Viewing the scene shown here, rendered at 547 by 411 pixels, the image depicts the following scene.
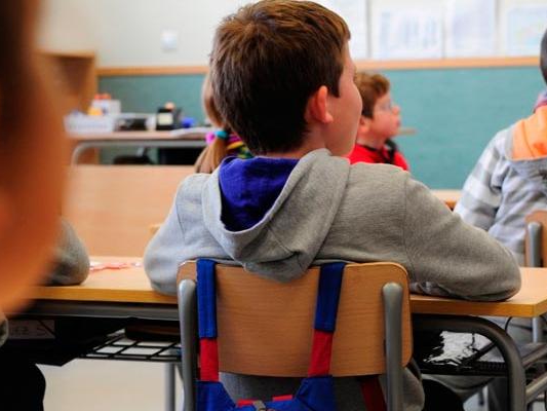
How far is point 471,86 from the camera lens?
669 centimetres

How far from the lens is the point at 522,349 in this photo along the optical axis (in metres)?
2.12

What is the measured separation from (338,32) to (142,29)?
540 cm

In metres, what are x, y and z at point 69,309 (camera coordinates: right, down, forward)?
(-0.38, 0.20, 2.09)

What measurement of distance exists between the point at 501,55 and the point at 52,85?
6.48m

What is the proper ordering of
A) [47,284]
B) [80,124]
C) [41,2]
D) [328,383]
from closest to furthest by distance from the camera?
[41,2], [80,124], [328,383], [47,284]

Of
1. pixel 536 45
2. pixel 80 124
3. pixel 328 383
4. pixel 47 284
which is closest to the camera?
pixel 80 124

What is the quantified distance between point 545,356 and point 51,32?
2.01 m

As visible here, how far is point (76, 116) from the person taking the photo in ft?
1.18

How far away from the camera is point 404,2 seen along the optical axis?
6700 mm

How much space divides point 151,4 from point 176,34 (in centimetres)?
26

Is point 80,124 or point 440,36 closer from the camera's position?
point 80,124

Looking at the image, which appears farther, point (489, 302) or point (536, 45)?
point (536, 45)

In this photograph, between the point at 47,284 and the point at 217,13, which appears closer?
the point at 47,284

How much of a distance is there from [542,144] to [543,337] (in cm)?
51

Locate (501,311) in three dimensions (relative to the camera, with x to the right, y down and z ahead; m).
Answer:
(0.35, 0.17, 1.76)

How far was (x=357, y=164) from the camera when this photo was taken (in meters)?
1.76

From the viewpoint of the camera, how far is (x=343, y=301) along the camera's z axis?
1.66 metres

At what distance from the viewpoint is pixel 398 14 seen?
264 inches

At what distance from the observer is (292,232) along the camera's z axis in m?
1.70

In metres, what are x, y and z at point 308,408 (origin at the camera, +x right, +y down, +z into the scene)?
(0.05, 0.30, 1.67)

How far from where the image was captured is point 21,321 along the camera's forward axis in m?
2.27

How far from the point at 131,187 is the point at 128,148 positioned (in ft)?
11.1
